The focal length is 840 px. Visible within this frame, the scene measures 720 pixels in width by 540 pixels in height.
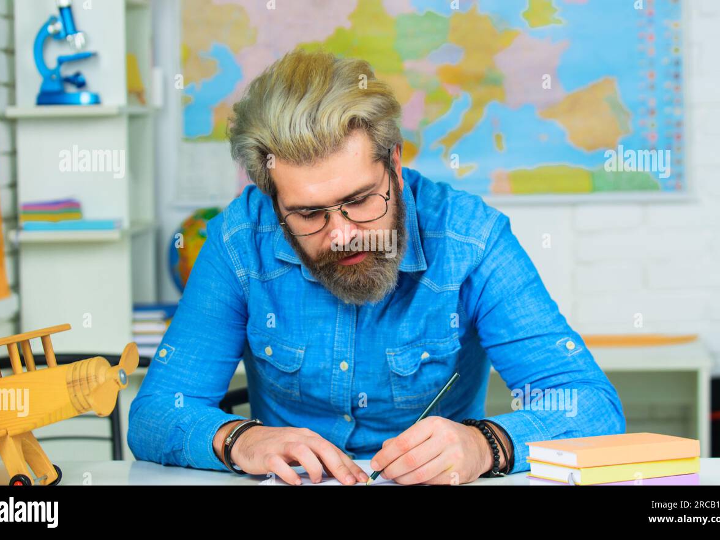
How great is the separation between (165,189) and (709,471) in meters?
2.01

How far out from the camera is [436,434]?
3.41ft

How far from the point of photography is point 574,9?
254cm

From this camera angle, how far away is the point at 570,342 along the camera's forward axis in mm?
1260

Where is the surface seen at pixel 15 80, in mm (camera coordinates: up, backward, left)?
(516, -2285, 938)

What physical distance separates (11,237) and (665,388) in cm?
195

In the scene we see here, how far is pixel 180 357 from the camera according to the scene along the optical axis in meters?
1.34

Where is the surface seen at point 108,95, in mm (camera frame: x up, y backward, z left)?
(480, -2300, 691)

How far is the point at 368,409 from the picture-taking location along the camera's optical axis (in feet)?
4.61

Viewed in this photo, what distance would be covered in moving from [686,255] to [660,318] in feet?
0.69

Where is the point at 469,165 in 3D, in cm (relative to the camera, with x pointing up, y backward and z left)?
(32, -260, -34)

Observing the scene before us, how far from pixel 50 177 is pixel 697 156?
1.90 metres

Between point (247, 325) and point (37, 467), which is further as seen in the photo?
point (247, 325)

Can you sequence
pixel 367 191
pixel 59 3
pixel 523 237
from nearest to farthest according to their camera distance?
pixel 367 191 < pixel 59 3 < pixel 523 237

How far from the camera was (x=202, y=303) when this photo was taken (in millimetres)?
1385

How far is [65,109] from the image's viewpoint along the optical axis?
2.20 metres

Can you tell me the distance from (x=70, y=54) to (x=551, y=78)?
4.58 feet

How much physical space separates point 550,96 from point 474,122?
0.81 feet

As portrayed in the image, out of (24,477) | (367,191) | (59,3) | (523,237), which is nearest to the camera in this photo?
(24,477)

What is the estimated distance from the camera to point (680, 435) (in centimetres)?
268

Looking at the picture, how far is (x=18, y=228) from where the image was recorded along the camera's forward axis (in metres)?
2.27

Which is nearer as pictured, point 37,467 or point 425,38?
point 37,467
